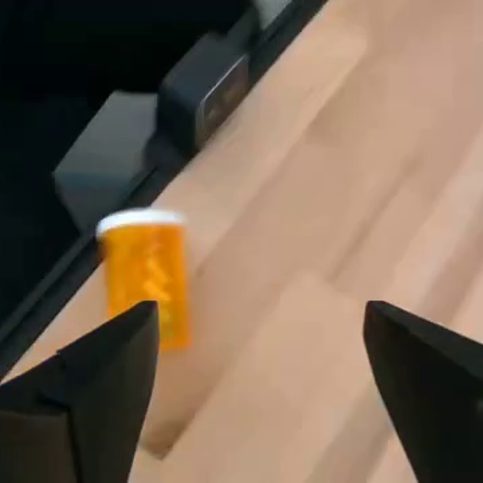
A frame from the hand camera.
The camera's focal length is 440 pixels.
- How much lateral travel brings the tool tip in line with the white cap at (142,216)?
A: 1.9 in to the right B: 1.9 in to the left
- B
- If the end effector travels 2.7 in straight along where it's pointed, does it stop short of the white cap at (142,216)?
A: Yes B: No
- A
